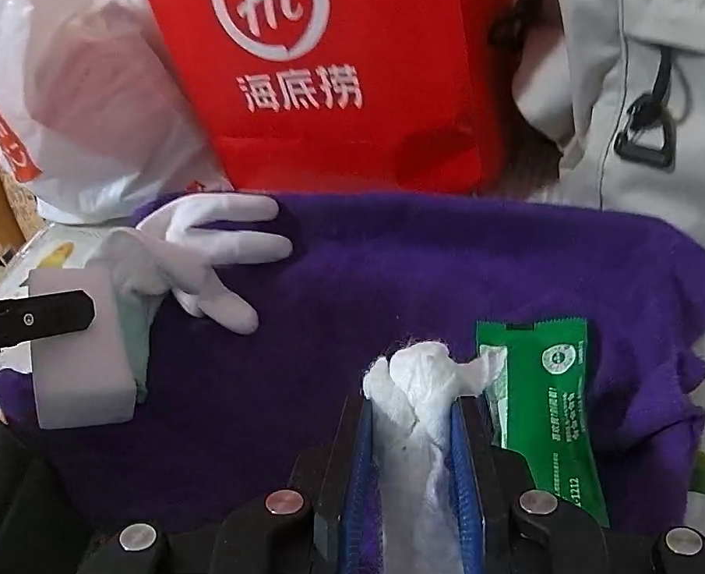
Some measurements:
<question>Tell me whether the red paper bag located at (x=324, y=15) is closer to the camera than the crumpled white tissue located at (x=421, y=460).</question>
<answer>No.</answer>
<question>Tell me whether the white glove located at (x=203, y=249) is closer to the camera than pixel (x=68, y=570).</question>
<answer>No.</answer>
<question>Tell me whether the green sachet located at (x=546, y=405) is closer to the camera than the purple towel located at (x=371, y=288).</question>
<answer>Yes.</answer>
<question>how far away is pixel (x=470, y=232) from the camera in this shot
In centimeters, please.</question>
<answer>26.1 cm.</answer>
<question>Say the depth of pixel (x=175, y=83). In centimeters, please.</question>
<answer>37.5 cm.</answer>
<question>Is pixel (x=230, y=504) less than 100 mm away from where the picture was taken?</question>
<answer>No.</answer>
